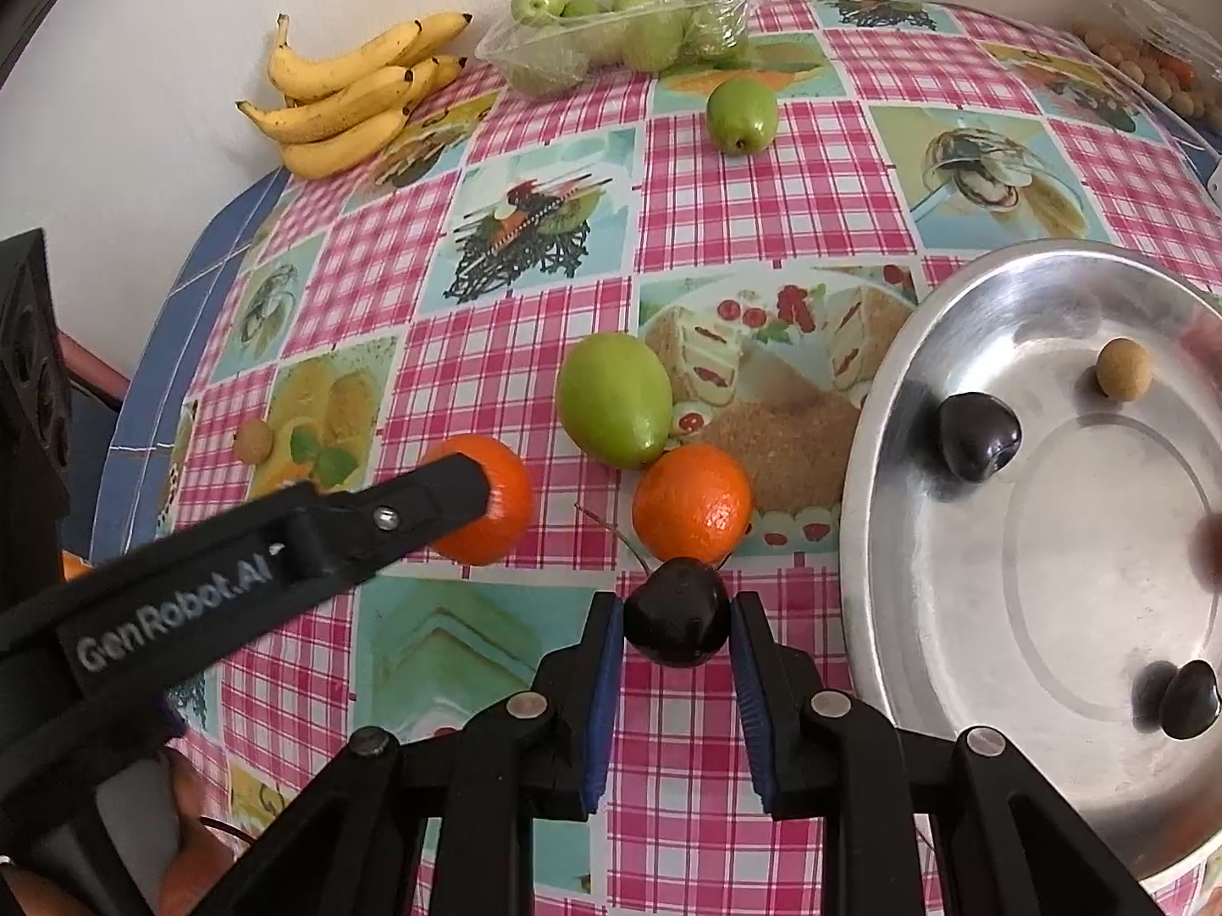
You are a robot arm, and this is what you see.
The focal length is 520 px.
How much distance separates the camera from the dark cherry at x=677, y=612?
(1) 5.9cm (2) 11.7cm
(2) 11.7cm
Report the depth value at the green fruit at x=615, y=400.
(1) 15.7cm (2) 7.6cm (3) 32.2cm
(1) 15.7cm
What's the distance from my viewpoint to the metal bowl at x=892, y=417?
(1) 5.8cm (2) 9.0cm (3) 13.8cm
(3) 13.8cm
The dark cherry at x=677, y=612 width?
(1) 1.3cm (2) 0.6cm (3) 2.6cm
(3) 2.6cm
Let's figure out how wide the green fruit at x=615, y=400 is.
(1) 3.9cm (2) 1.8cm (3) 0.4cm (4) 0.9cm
(1) 3.9cm
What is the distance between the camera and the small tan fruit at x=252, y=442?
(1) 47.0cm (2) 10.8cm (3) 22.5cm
(3) 22.5cm
